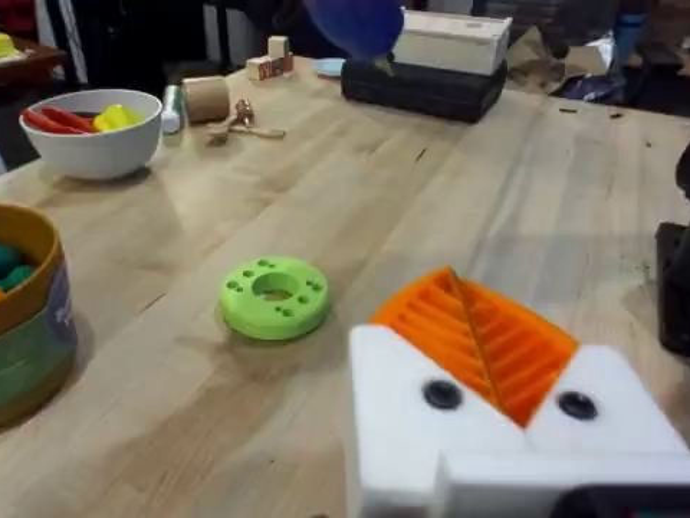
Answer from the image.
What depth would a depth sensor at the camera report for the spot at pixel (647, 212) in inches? 23.2 in or so.
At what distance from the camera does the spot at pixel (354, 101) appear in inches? Depth: 33.7 in.
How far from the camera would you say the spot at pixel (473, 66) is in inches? About 30.9 in.
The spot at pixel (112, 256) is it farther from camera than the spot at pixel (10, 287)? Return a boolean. true
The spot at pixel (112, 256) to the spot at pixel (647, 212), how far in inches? Estimated: 22.1 in.
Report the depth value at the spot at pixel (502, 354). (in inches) Roughly 5.5 in.
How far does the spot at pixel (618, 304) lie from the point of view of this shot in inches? About 17.9 in.
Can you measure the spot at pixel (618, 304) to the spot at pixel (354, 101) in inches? About 21.4 in, straight-line.
